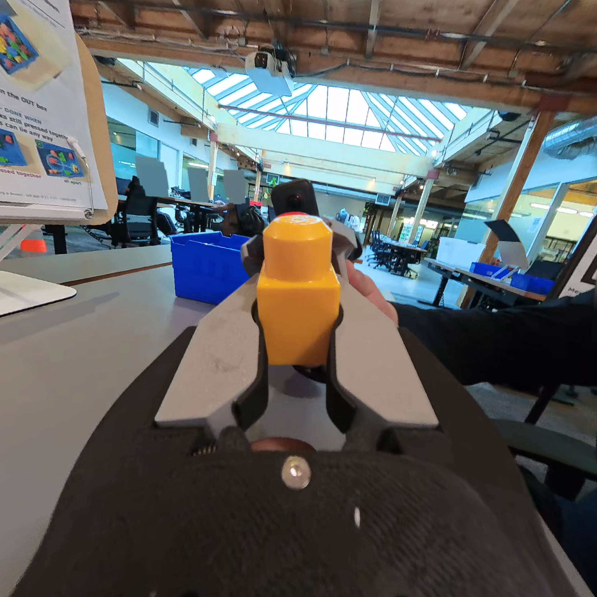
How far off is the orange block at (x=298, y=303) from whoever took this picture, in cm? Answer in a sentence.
From where the picture was taken, the orange block at (x=298, y=303) is about 9.4 cm away.

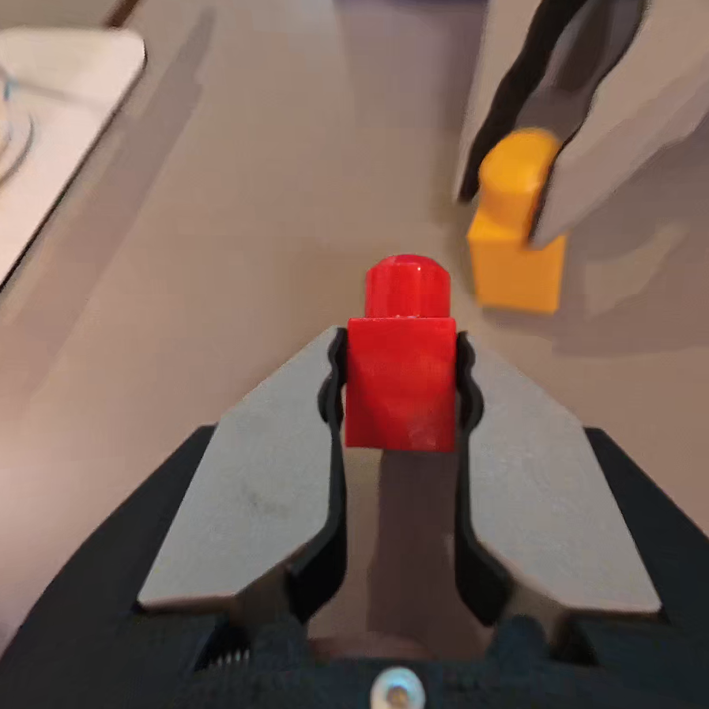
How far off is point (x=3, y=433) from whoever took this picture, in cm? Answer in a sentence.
From where the picture was taken, point (x=3, y=433) is about 23.9 cm away.

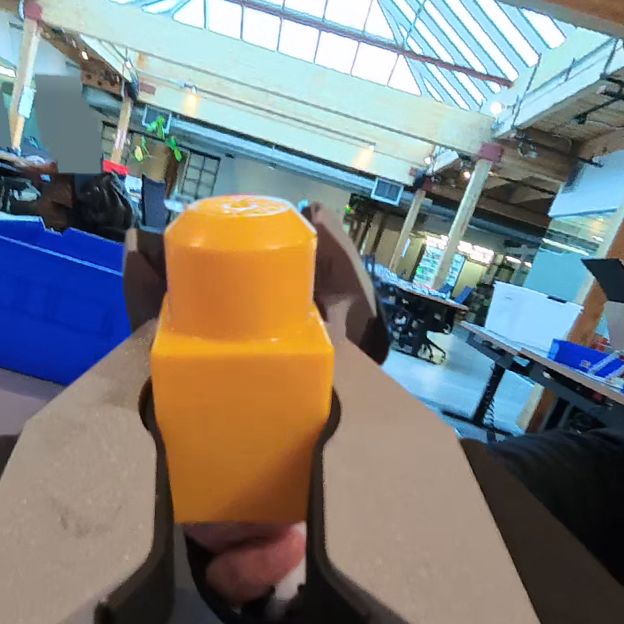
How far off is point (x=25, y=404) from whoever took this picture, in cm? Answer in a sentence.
From where the picture was taken, point (x=25, y=404) is about 35.8 cm away.

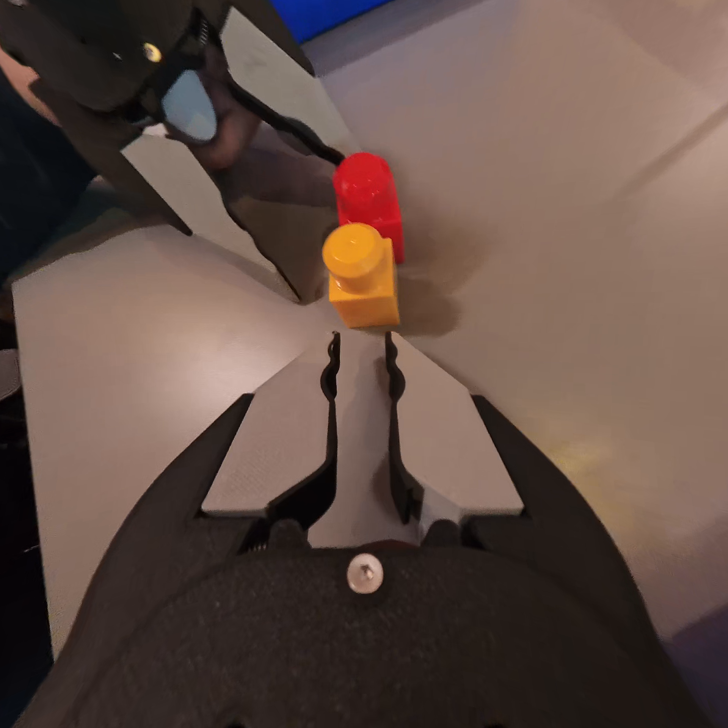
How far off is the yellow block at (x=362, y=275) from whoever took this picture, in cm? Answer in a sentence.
From where the picture was taken, the yellow block at (x=362, y=275) is about 12.9 cm away.

